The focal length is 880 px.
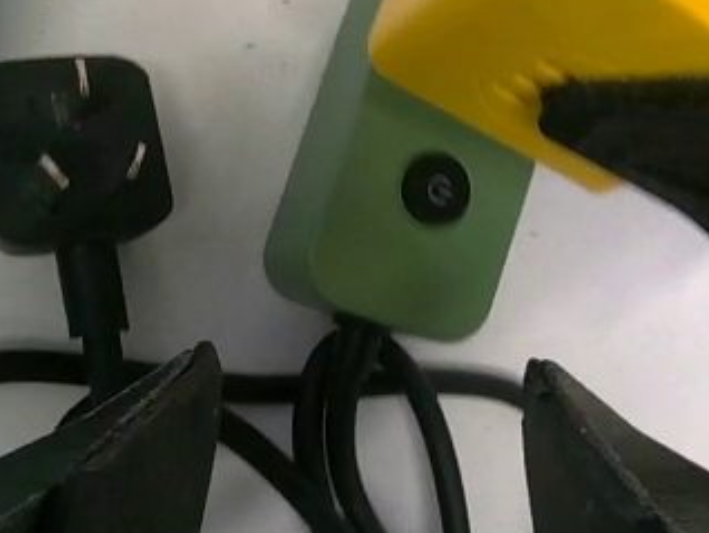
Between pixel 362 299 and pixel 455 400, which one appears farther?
pixel 455 400

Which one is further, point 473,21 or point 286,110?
point 286,110

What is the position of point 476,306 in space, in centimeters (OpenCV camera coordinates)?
(2.8, 0.9, 20.1)

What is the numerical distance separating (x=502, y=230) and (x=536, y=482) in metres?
0.077

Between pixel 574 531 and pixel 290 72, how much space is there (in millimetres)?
131

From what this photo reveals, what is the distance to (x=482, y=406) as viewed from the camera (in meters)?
0.233

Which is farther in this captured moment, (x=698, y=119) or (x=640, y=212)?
(x=640, y=212)

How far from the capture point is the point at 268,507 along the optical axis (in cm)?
20.7

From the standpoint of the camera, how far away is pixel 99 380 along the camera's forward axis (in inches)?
6.75

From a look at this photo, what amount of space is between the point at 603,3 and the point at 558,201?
0.125 meters

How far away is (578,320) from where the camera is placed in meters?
0.246

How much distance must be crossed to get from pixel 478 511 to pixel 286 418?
0.214ft

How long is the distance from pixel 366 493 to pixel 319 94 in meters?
0.098

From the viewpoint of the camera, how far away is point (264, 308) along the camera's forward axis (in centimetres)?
20.3

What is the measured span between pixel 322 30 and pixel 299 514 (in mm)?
113

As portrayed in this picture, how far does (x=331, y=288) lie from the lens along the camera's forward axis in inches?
7.22

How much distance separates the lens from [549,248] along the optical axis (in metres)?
0.239

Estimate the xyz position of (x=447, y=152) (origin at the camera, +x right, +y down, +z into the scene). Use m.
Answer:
(0.020, -0.024, 0.187)

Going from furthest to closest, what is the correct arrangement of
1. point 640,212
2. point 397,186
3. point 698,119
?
point 640,212
point 397,186
point 698,119

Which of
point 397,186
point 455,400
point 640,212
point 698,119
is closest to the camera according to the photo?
point 698,119

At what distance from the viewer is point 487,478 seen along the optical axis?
23.5 cm

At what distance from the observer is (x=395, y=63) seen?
153mm

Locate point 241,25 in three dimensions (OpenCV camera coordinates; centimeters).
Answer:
(-2.5, -5.4, 19.6)
